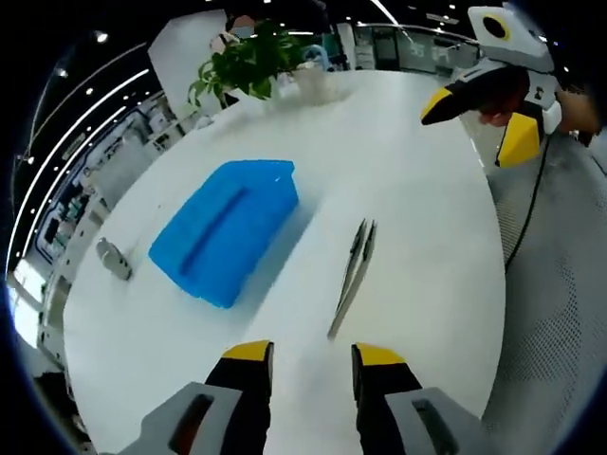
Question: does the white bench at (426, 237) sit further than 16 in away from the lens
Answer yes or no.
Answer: No.

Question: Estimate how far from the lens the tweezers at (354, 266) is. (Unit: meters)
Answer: Close to 0.180 m.

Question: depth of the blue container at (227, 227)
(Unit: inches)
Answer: It's about 9.5 in away.

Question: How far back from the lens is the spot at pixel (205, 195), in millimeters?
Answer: Somewhere near 233 mm.

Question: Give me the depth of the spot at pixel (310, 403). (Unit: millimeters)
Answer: Roughly 119 mm.

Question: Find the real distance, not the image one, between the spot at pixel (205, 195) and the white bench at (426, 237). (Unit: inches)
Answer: I get 10.6 in.

